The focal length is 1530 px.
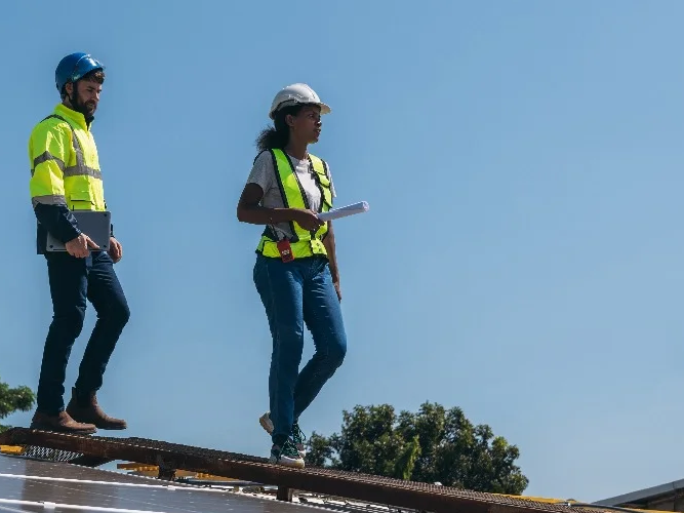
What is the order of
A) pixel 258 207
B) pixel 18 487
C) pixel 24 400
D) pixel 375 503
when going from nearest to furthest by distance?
1. pixel 18 487
2. pixel 375 503
3. pixel 258 207
4. pixel 24 400

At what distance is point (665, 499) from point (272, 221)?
2006cm

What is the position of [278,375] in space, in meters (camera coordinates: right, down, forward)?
(-0.40, 0.73, 9.53)

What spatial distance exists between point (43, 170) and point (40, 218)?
314mm

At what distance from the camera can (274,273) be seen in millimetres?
9661

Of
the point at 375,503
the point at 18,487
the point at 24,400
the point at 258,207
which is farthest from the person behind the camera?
the point at 24,400

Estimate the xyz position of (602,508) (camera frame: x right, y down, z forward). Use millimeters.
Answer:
(1743, 1690, 10531)

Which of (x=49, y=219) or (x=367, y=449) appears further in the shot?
(x=367, y=449)

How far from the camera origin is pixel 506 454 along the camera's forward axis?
234 feet

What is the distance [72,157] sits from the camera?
33.4 ft

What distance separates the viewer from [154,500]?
7.00 m

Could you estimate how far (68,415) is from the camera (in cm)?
1004

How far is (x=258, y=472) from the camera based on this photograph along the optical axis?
28.0ft

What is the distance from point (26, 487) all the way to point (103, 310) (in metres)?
3.80

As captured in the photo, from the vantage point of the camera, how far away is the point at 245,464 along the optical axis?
8.67 m

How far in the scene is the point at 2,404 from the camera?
2646 inches

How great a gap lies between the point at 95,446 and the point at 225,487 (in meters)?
0.81

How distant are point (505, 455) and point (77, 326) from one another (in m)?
62.5

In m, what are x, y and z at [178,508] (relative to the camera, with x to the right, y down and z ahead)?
(-0.72, 1.11, 6.73)

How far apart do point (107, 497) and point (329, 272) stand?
379 cm

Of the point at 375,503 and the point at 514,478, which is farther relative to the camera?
the point at 514,478

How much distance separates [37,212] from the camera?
1000cm

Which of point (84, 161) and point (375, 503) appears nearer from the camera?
point (375, 503)
